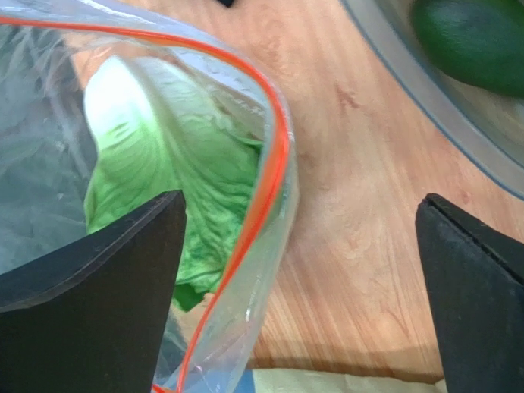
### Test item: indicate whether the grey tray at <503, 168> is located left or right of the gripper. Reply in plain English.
Right, as far as I can tell.

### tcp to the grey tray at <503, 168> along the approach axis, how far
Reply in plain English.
Roughly 8.0 centimeters ahead of the tips.

